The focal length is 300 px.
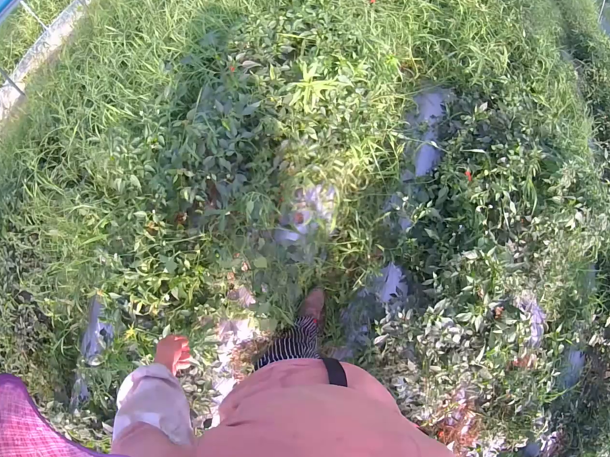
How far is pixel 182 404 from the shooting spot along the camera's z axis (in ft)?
1.386

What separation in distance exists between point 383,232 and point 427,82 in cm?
102.7

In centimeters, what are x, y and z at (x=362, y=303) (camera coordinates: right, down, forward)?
(24.5, 31.7, 121.2)

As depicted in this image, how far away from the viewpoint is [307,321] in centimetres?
119.1

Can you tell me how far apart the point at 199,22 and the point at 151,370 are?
1578mm

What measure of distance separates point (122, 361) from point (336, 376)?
79.6 centimetres

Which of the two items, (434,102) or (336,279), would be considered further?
(434,102)

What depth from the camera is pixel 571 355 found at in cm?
116.2

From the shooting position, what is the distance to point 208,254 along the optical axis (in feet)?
3.400

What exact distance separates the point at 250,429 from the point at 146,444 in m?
0.113

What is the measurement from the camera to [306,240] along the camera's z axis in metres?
1.247

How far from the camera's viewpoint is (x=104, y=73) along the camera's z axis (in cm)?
112.2

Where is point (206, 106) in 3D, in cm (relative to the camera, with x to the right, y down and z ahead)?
(-43.8, -54.9, 119.4)

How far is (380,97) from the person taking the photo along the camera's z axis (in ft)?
4.785

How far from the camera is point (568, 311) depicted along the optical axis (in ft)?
3.948

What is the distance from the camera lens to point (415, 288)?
1.183 metres

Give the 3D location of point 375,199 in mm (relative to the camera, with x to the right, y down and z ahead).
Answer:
(324, -136, 1335)

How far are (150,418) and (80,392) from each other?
100.9 cm

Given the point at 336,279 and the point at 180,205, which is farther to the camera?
the point at 336,279

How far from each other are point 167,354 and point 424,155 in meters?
1.389
